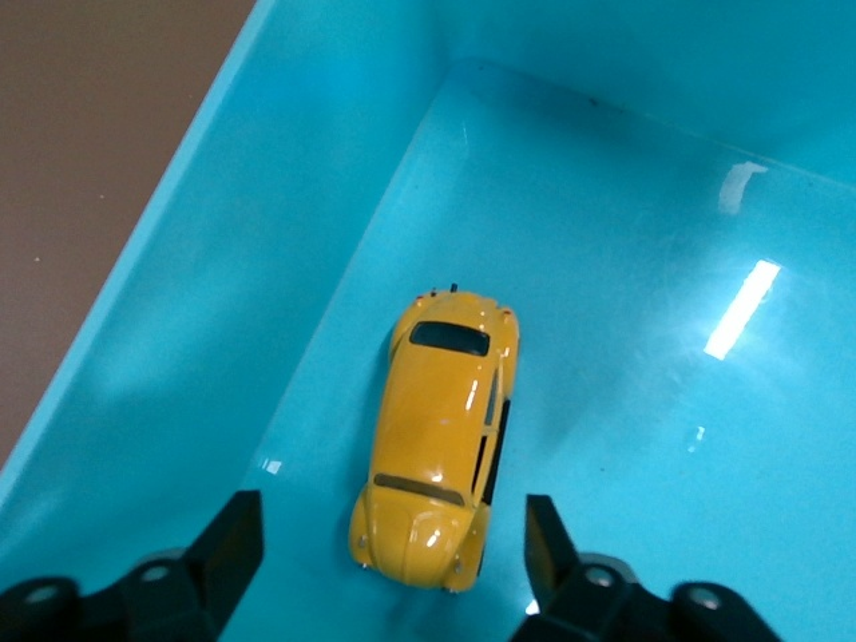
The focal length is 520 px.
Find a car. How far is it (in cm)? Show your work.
Pixel: (438, 448)
Edges: (406, 584), (471, 293)
Span in the image = √((471 − 406)² + (584 − 293)²) = 298 px
Real span ≈ 9.9 cm
Depth = focal length × real span / span in the image = 520 × 9.9 / 298 = 17.3 cm
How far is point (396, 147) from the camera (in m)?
0.209
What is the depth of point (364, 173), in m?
0.194
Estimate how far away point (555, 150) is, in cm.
20.9
